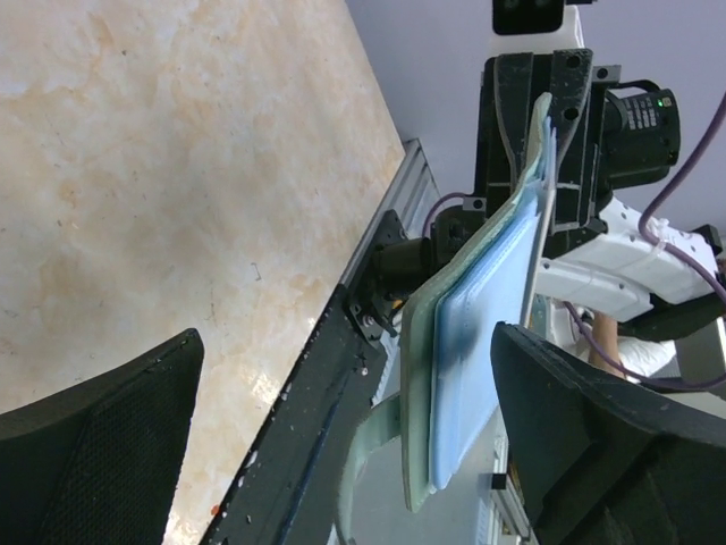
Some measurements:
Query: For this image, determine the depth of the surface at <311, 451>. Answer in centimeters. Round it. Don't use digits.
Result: forty-one centimetres
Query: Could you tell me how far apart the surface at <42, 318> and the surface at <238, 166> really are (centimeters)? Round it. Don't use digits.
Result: twenty centimetres
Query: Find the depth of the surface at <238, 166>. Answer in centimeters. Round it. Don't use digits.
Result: forty centimetres
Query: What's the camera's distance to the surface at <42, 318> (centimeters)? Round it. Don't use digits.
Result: twenty-four centimetres
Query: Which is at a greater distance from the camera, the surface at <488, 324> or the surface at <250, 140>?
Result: the surface at <250, 140>
